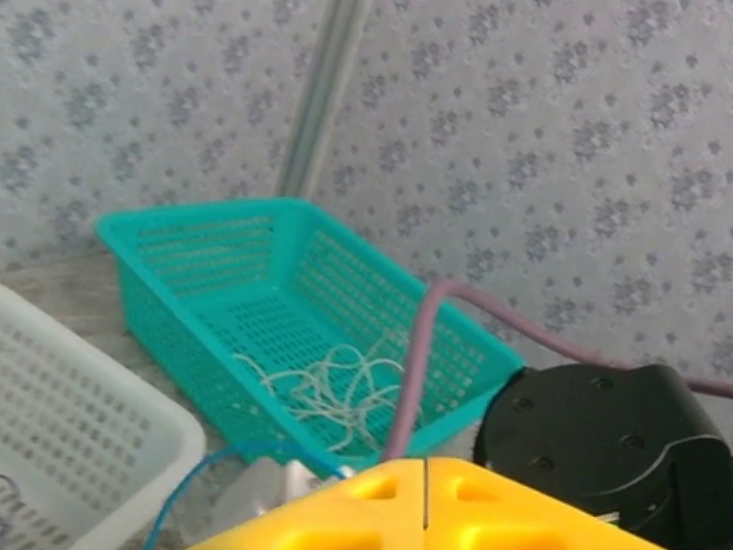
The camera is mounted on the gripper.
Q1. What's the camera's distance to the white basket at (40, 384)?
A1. Approx. 0.458 m.

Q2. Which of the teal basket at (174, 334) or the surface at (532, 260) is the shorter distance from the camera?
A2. The teal basket at (174, 334).

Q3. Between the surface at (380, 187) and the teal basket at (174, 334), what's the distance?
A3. Approx. 0.399 m.

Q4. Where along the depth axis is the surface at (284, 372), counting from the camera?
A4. Approx. 0.602 m.

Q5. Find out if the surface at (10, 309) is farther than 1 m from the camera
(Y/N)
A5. N.

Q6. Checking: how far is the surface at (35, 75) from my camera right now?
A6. Approx. 0.608 m.

